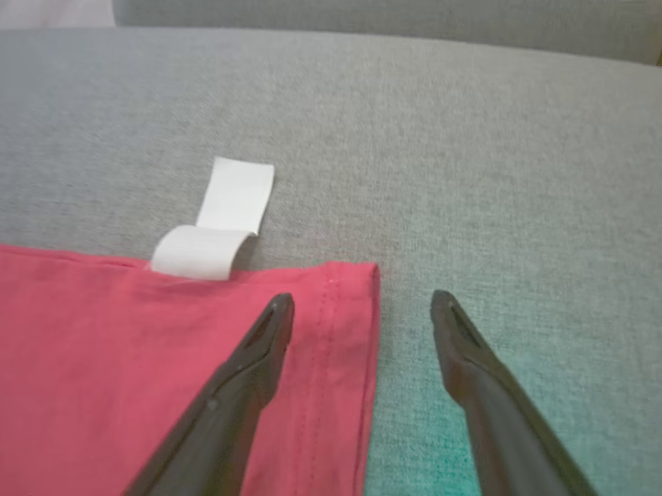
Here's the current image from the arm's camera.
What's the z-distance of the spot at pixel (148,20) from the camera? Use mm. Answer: about 342 mm
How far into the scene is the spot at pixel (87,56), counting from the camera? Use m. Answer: about 0.208 m
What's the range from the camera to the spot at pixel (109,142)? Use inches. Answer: about 6.6 in
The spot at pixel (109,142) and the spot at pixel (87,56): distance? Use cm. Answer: about 8.3 cm
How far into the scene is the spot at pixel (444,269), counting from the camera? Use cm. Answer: about 12.6 cm
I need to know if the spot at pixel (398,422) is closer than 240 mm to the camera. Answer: yes
